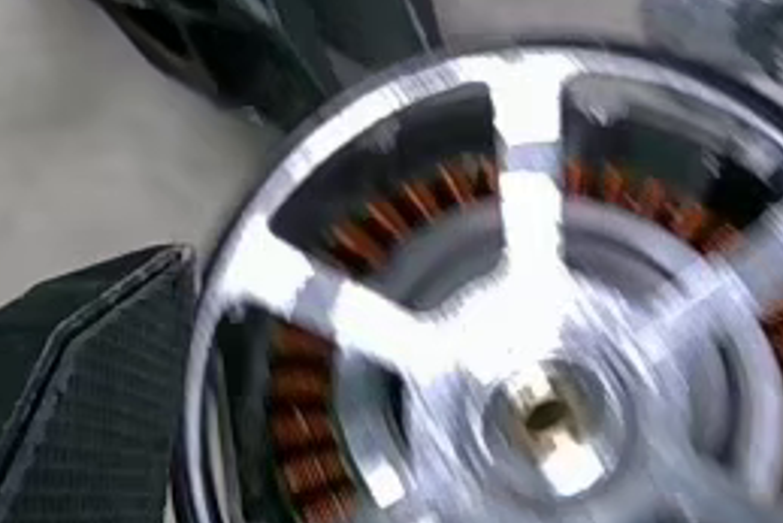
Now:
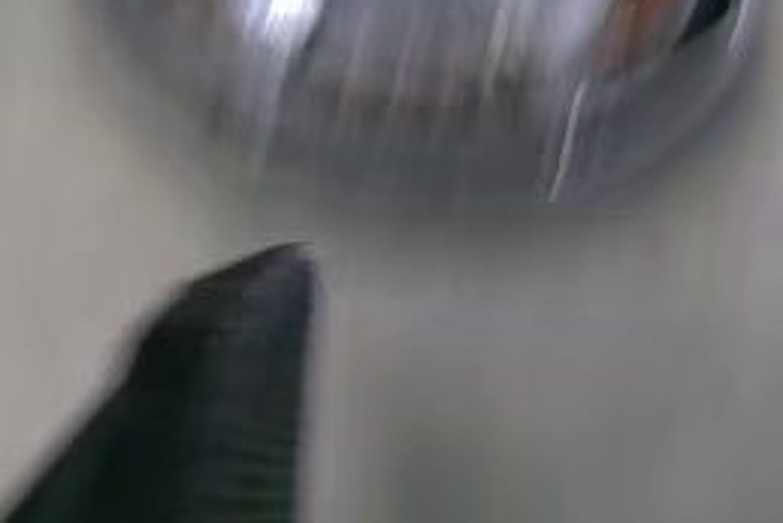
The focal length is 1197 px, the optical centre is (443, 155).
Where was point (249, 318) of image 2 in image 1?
on the gripper
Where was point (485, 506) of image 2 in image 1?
out of view
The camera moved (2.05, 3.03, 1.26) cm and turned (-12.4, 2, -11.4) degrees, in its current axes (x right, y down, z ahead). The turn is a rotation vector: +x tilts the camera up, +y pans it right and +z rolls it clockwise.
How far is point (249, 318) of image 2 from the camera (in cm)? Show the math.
In image 1: it moves with the camera, so can't triangulate
Estimated depth ≈ 8.4 cm
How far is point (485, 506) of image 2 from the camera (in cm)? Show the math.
In image 1: out of view, so can't triangulate
Estimated depth ≈ 12.8 cm
